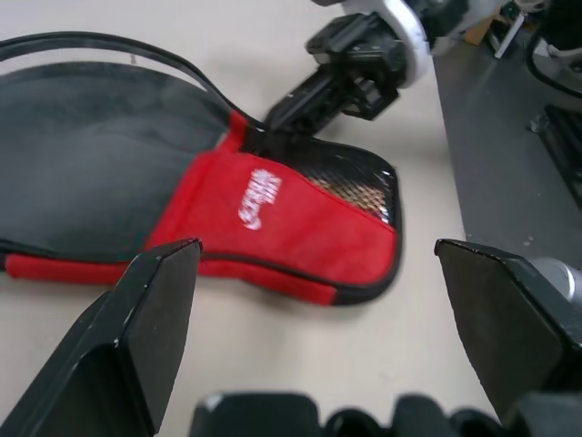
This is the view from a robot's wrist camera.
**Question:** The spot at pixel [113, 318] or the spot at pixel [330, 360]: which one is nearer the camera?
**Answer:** The spot at pixel [113, 318]

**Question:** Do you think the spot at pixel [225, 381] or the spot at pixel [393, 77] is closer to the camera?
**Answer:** The spot at pixel [225, 381]

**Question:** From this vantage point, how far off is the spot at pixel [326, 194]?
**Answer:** 21.1 centimetres

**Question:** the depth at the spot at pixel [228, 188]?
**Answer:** 20.5 centimetres

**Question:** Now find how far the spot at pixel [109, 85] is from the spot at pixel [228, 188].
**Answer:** 12.9 centimetres

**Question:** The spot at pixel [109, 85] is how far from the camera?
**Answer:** 25.3 centimetres

